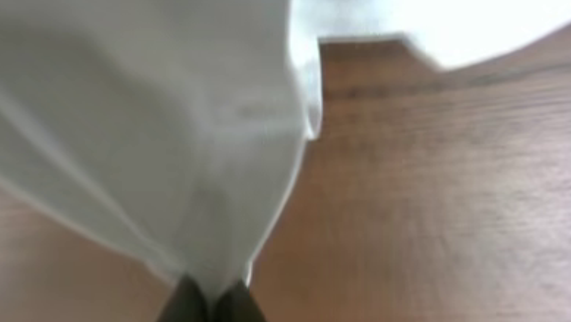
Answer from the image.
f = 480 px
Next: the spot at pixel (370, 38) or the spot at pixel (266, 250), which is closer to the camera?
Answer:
spot at pixel (370, 38)
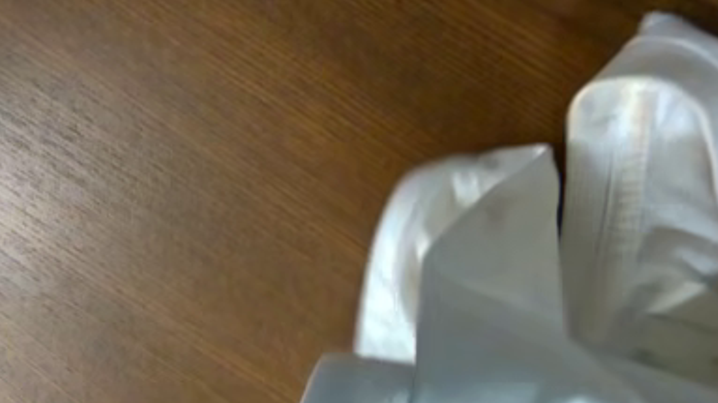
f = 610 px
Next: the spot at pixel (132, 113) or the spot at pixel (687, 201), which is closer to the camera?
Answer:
spot at pixel (687, 201)
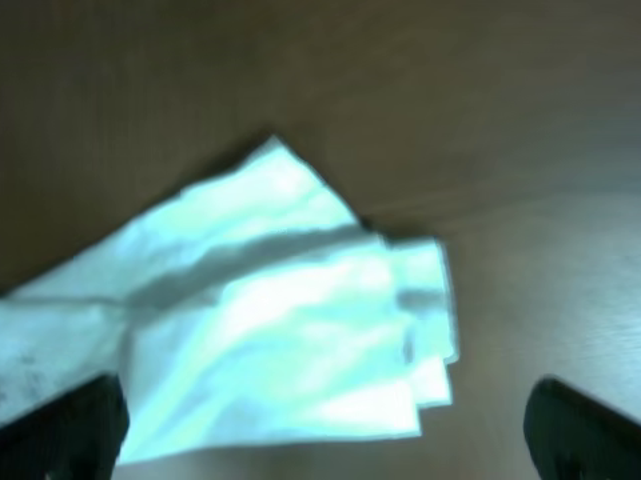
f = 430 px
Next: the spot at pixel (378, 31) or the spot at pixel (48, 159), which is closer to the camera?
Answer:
spot at pixel (378, 31)
